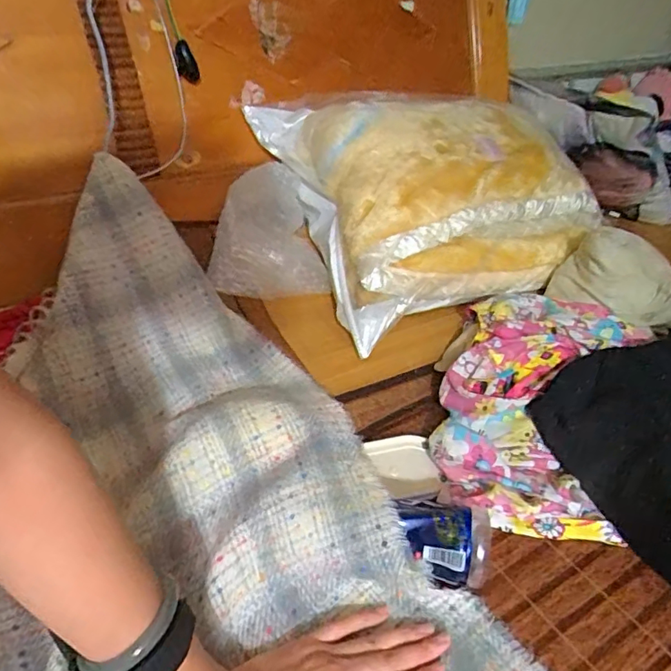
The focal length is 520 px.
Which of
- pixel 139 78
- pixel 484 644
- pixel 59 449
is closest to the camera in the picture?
pixel 59 449

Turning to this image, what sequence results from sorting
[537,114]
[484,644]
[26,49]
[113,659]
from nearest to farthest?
[113,659]
[484,644]
[26,49]
[537,114]

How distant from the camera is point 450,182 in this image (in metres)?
0.693

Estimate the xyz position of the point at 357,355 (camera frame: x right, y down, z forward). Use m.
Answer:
(0.028, 0.025, 0.667)

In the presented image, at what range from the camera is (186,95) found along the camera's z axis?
2.526ft

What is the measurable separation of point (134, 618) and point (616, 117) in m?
0.917

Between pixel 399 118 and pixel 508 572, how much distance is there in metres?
0.588

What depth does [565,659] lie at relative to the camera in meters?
0.417

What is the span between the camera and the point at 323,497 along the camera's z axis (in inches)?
18.32

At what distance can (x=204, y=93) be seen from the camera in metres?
0.835

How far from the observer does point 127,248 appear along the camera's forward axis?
659 mm

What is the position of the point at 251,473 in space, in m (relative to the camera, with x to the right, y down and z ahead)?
(-0.081, 0.134, 0.502)

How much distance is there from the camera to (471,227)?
701mm

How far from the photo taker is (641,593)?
1.503 feet

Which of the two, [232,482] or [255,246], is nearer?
[232,482]

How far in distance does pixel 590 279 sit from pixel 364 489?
43.7 cm

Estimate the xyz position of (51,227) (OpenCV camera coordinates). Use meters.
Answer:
(-0.388, -0.147, 0.709)

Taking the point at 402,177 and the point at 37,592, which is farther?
the point at 402,177

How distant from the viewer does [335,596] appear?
1.521 feet

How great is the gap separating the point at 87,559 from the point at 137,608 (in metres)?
0.048

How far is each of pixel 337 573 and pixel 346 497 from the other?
0.064 metres

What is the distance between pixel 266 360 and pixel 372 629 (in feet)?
1.077

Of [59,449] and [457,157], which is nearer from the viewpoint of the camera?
[59,449]
